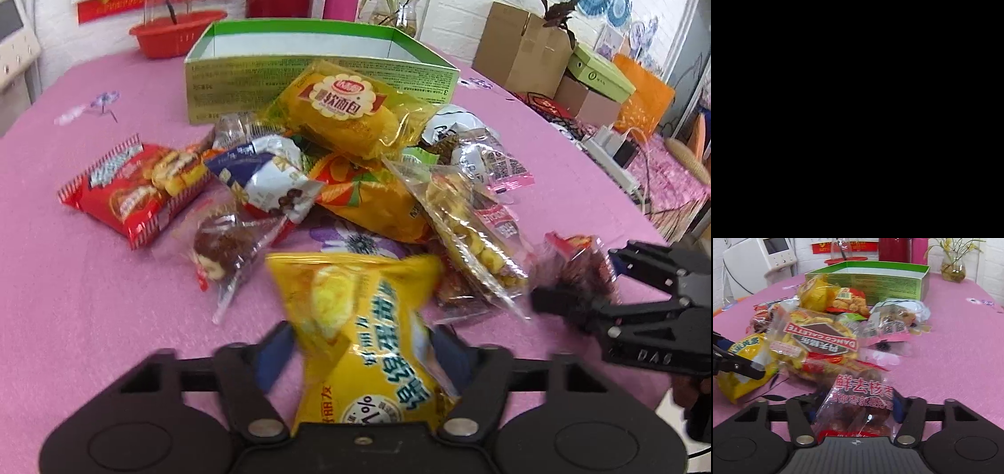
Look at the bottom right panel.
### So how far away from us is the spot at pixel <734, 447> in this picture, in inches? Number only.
1.6

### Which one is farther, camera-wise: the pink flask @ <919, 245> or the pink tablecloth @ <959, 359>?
pink flask

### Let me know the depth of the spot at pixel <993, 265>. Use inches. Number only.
20.4

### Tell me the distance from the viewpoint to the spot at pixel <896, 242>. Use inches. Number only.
21.6

